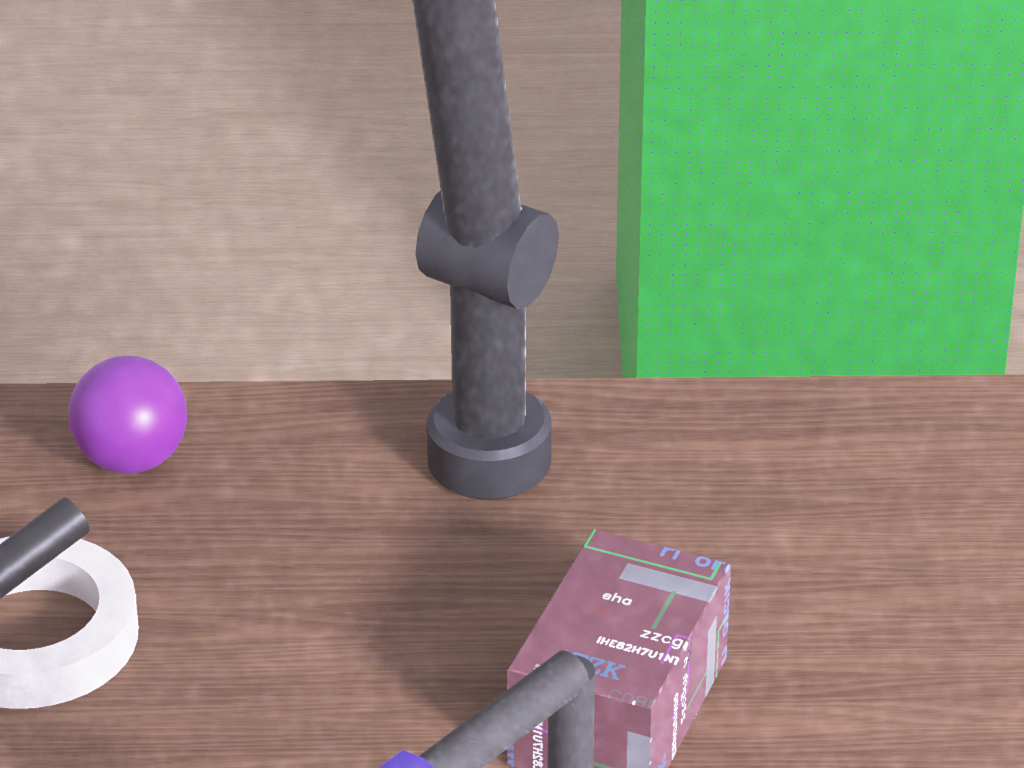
distance from camera to the box at <632, 646> (feet): 5
the spot at pixel <39, 505>-the spot at pixel <432, 189> closer to camera: spot at pixel <39, 505>
the ball at <127, 414> depth (feet): 6
3D distance between the spot at pixel <645, 34> and the box at <632, 646> (feet): 4
depth of the spot at pixel <645, 34> (feet): 9
depth at the spot at pixel <573, 634> (feet): 5
